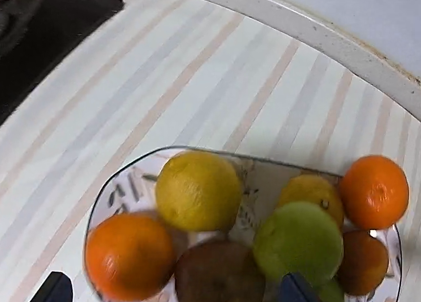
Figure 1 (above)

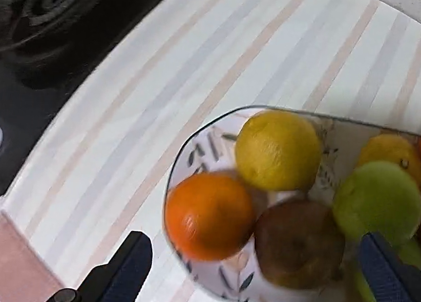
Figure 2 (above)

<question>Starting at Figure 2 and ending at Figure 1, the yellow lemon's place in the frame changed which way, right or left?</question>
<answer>left</answer>
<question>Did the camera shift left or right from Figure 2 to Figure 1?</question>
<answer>right</answer>
